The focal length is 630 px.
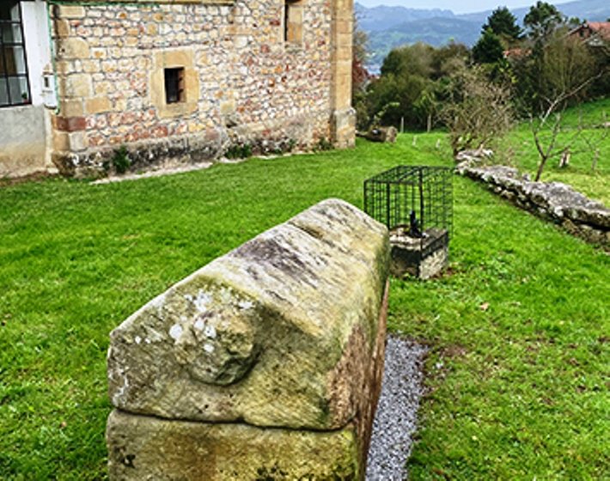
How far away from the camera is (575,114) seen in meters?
32.6

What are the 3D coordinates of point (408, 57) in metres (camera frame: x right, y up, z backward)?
(6.78, 11.96, -41.12)

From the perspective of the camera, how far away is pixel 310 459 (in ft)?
9.88

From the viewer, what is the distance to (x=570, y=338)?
5945mm

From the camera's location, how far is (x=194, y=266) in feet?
23.2

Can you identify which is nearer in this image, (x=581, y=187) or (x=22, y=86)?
(x=22, y=86)

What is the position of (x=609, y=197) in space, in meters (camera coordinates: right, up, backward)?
(6.77, 0.97, -13.96)

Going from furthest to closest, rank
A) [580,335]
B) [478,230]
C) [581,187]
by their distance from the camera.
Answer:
[581,187] → [478,230] → [580,335]

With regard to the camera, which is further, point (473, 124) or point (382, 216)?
point (473, 124)

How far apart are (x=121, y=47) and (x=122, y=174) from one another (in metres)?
2.24

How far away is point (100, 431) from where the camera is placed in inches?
165

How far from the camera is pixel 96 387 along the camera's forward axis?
4.70m

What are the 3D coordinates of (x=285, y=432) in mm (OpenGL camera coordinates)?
(-93, -927, -3031)

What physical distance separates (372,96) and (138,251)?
31.4 meters

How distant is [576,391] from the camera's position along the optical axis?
5031 millimetres

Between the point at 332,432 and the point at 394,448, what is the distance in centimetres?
134

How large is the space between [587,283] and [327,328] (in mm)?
5447

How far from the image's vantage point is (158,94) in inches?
469

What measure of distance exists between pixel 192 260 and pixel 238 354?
4439mm

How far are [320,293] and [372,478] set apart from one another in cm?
136

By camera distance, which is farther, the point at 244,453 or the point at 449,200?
the point at 449,200

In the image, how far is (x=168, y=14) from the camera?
11789 mm

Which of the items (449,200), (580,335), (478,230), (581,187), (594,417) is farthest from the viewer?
(581,187)
